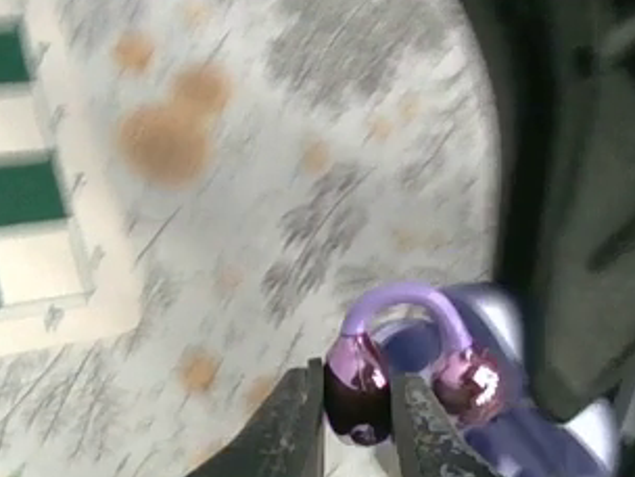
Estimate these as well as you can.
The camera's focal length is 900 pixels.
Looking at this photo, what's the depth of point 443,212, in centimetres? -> 48.3 centimetres
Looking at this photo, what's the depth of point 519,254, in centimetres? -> 22.8 centimetres
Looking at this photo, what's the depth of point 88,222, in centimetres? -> 40.9 centimetres
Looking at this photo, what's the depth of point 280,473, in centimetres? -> 9.7 centimetres
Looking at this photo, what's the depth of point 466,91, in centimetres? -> 53.6 centimetres
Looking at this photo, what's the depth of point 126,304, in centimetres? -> 39.5 centimetres
